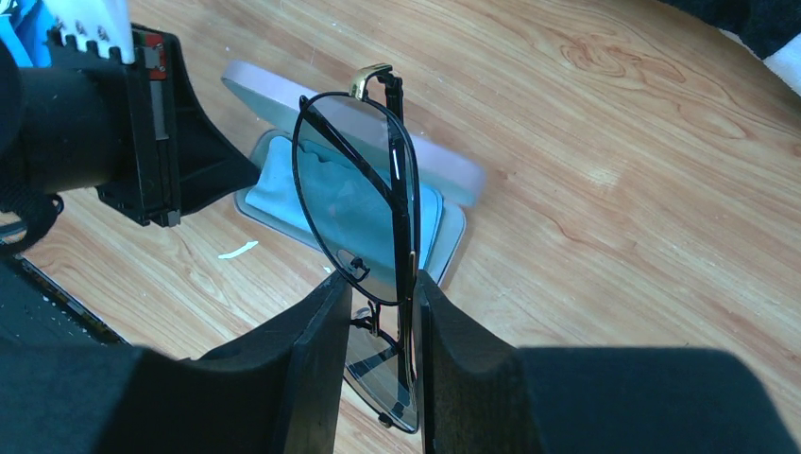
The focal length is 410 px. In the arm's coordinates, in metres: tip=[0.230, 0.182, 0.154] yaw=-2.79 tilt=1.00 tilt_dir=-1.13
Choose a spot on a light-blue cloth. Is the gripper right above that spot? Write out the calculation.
Light-blue cloth: at (337, 189)
Going straight down, the gripper lands at: (380, 278)
Offset right in the picture ≈ -0.010 m
Offset up in the picture ≈ 0.028 m
Picture right, in the arm's axes = (cos(yaw), sin(yaw)) = (cos(-2.79), sin(-2.79)) = (-0.939, -0.344)
Picture up, in the arm's axes = (-sin(yaw), cos(yaw)) = (0.344, -0.939)
Move = offset right × picture right + offset up × picture up = -0.010 × (-0.939, -0.344) + 0.028 × (0.344, -0.939) = (0.019, -0.023) m
Goal = tip + move = (0.230, 0.182) + (0.019, -0.023) = (0.249, 0.159) m
Length of the move = √(0.019² + (-0.023)²) = 0.030 m
Lined up (within 0.02 m)? 0.030 ≥ 0.02, so no
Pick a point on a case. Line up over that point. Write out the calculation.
Case: at (268, 94)
Going straight down, the gripper lands at: (380, 278)
Offset right in the picture ≈ -0.072 m
Offset up in the picture ≈ 0.099 m
Picture right, in the arm's axes = (cos(yaw), sin(yaw)) = (cos(-2.79), sin(-2.79)) = (-0.939, -0.344)
Picture up, in the arm's axes = (-sin(yaw), cos(yaw)) = (0.344, -0.939)
Move = offset right × picture right + offset up × picture up = -0.072 × (-0.939, -0.344) + 0.099 × (0.344, -0.939) = (0.102, -0.068) m
Goal = tip + move = (0.230, 0.182) + (0.102, -0.068) = (0.332, 0.114) m
Length of the move = √(0.102² + (-0.068)²) = 0.123 m
Lined up to begin with (within 0.02 m)? 0.123 ≥ 0.02, so no
